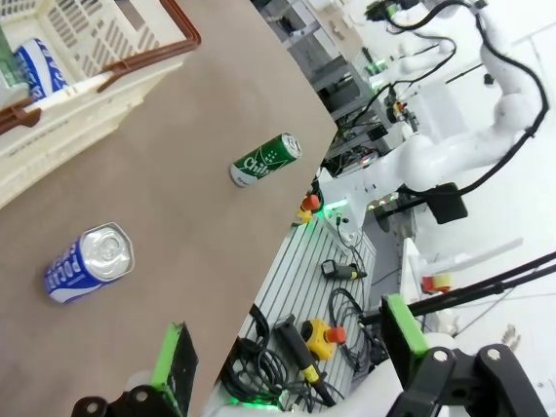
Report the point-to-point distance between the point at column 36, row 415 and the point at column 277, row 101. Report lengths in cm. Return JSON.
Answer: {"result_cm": 89.4}
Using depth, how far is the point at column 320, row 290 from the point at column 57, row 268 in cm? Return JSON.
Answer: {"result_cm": 79.5}
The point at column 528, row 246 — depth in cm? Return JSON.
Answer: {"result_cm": 284.5}
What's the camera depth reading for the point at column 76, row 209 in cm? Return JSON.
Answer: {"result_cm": 39.2}
